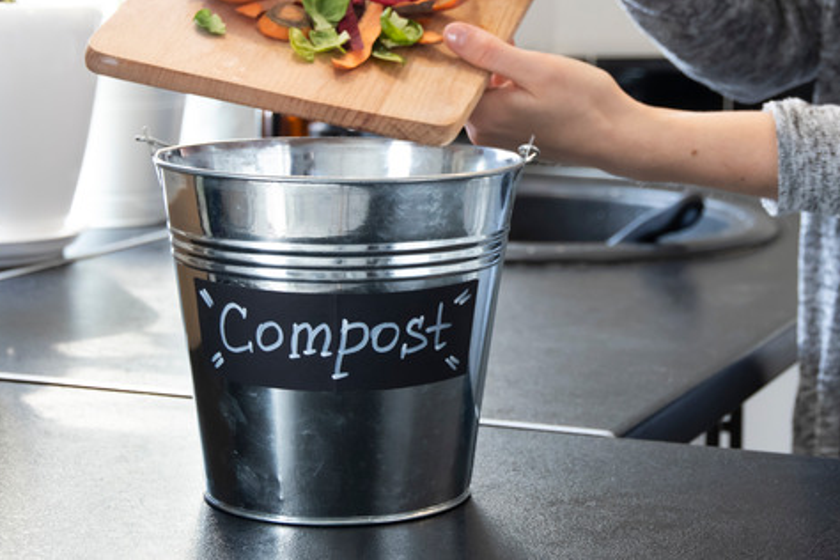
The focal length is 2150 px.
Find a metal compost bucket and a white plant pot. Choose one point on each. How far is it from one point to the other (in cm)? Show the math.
Metal compost bucket: at (339, 319), depth: about 102.6 cm
White plant pot: at (9, 114), depth: about 160.8 cm
Difference across the image: about 32.4 cm
Depth difference = 160.8 - 102.6 = 58.2 cm
Straight-line distance = sqrt(difference across the image^2 + depth difference^2) = sqrt(32.4^2 + 58.2^2) = 66.6 cm
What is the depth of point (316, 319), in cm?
102.5
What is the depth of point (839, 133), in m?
1.249
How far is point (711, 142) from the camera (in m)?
1.256
